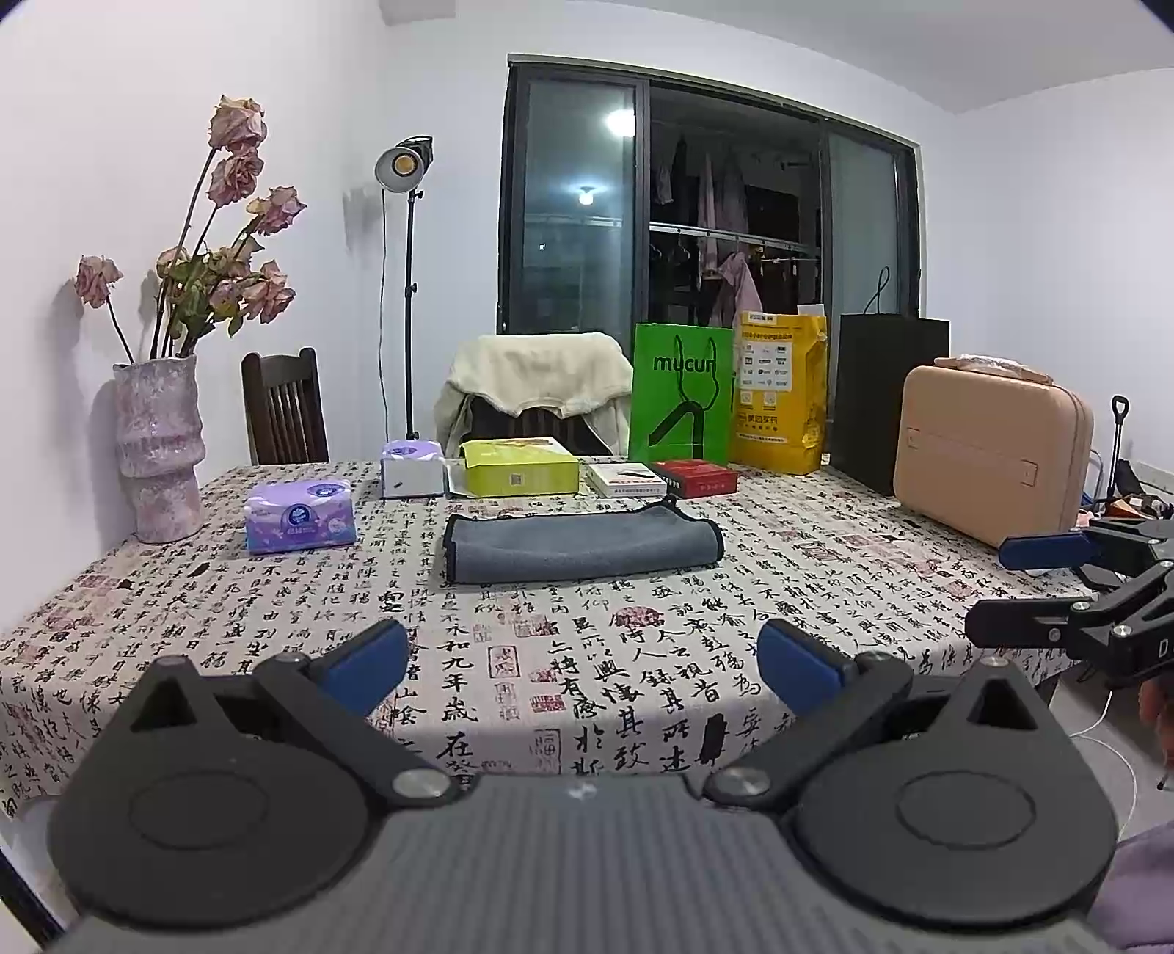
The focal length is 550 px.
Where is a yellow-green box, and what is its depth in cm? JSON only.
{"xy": [518, 467], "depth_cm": 81.4}
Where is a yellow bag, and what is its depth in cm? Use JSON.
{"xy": [778, 393], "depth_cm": 97.7}
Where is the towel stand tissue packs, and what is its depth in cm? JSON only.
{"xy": [301, 514], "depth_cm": 56.7}
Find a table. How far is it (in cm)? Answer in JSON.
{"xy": [661, 661], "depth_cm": 40.6}
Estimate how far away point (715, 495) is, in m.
0.85
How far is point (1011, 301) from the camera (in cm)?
263.5
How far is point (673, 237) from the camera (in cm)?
316.0
